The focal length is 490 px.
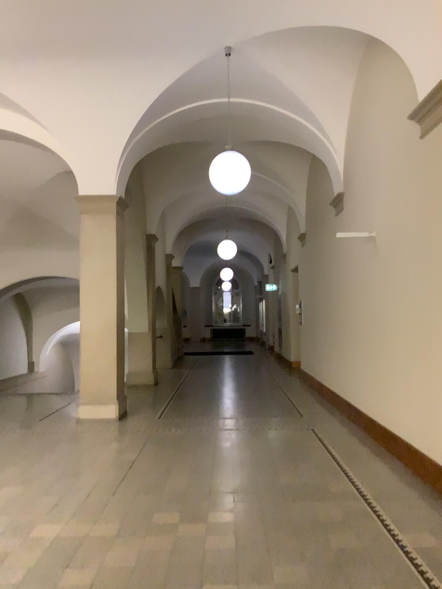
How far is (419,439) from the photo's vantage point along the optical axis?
4.83 m

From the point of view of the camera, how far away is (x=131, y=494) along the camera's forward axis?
3.98 metres

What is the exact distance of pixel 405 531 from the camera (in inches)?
130

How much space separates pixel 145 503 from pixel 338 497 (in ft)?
5.03

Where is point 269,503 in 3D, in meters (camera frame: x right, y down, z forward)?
(0.38, 1.67, 3.78)

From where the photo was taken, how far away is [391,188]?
16.3 feet

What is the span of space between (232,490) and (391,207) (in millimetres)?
3137

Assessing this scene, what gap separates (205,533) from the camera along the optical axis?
3297 millimetres

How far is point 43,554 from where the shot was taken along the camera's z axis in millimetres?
3018

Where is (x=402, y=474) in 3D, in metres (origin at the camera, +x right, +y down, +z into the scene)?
(1.67, 1.70, 4.47)

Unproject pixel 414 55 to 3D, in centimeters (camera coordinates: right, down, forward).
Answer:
(164, -196, 411)

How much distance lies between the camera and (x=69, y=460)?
4820 mm

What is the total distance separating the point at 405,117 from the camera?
182 inches

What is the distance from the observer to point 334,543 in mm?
3154
